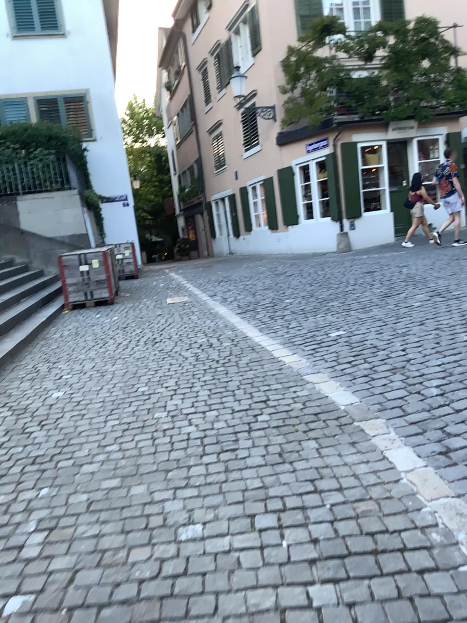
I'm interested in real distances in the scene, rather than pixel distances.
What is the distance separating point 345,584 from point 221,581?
0.43m

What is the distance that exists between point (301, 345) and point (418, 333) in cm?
103

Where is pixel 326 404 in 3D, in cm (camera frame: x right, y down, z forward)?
(61, 65, 337)

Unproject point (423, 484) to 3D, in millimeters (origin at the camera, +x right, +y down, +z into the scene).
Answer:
(841, 792, 2270)

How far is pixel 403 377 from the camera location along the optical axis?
356 centimetres

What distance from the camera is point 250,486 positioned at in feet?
7.95

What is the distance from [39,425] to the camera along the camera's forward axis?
3.44m

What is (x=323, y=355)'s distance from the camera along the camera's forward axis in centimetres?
440

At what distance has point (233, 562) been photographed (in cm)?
190

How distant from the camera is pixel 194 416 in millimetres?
3381

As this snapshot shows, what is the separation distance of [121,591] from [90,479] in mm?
910

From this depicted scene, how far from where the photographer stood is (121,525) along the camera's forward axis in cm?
220

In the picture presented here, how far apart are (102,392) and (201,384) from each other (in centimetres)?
79

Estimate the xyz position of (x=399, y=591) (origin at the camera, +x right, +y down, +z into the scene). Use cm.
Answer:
(54, 93, 167)

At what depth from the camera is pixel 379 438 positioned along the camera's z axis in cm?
279

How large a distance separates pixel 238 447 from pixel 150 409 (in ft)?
3.14

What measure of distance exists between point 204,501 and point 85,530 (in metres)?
0.52

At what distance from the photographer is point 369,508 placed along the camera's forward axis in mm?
2135
